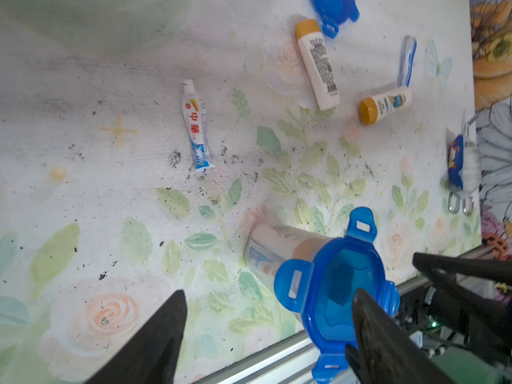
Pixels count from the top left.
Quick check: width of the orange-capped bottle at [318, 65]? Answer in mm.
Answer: Approximately 36 mm.
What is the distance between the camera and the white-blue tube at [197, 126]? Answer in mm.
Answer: 254 mm from the camera.
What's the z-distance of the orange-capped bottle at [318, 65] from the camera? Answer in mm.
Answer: I'd estimate 326 mm.
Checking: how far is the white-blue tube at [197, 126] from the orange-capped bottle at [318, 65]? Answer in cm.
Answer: 19.2 cm or so.
